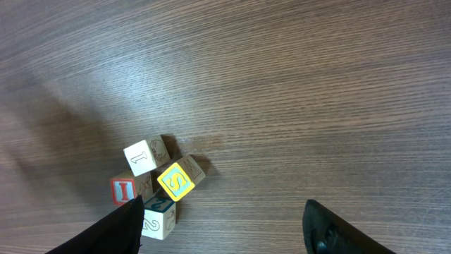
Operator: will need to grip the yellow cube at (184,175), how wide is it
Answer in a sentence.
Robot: To fit around the yellow cube at (184,175), the fingers should spread 3.9 centimeters.
